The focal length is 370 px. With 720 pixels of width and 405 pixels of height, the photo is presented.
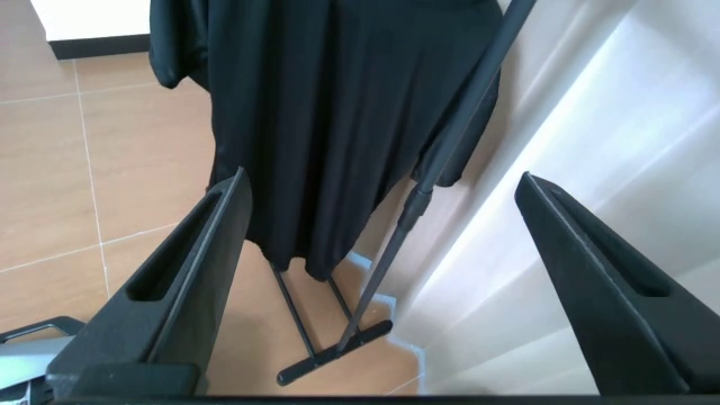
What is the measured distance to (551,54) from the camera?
514 millimetres

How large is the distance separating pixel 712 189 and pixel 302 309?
1.05m

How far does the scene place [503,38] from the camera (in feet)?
1.20

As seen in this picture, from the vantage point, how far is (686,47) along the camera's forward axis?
0.39 meters

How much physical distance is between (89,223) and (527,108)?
134.6 cm

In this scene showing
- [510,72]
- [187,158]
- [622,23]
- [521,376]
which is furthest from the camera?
[187,158]

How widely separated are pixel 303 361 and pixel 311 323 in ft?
0.39

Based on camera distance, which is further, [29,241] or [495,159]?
[29,241]

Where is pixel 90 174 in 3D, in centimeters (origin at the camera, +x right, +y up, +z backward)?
(-97.5, 10.4, -130.7)

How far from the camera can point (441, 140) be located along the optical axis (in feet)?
1.56

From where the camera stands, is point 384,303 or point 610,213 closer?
point 610,213

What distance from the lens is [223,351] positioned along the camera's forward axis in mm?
1071

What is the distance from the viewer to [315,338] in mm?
1150

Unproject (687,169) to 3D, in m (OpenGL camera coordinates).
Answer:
(0.392, 0.041, -0.426)

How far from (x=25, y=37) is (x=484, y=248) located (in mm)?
2186

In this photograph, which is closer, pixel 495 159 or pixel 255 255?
pixel 495 159

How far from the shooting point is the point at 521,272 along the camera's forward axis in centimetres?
73.4

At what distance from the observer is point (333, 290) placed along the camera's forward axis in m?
1.25

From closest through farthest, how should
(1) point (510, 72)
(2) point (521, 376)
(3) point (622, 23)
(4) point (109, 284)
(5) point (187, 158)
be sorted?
(3) point (622, 23) < (1) point (510, 72) < (2) point (521, 376) < (4) point (109, 284) < (5) point (187, 158)

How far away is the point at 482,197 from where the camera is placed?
705 mm

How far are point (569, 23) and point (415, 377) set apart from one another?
3.507ft

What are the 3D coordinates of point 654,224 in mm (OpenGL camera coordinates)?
(389, -27, -471)

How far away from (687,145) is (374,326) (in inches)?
39.06
